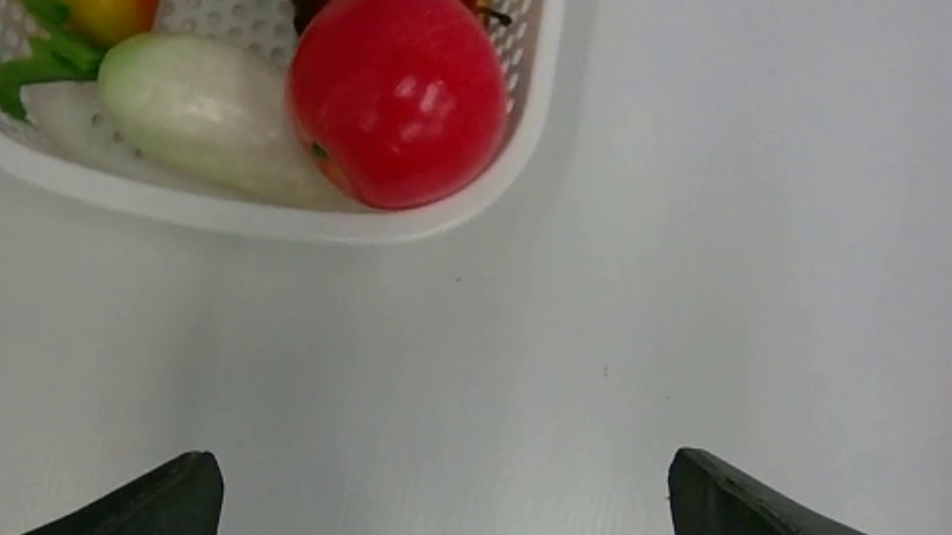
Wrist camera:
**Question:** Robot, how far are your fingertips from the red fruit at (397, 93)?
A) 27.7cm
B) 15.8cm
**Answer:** B) 15.8cm

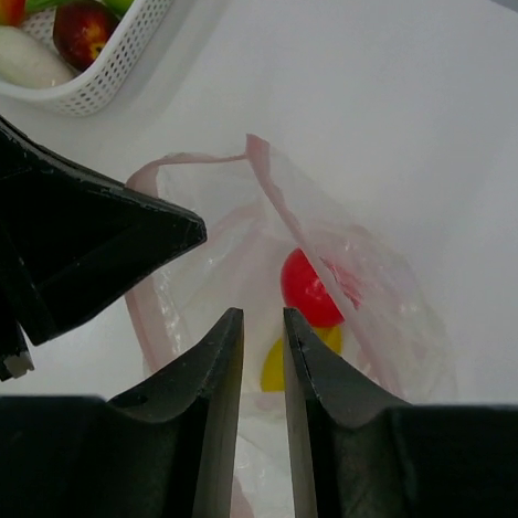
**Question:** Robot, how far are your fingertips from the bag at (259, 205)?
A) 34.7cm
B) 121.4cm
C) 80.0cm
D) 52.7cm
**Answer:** A) 34.7cm

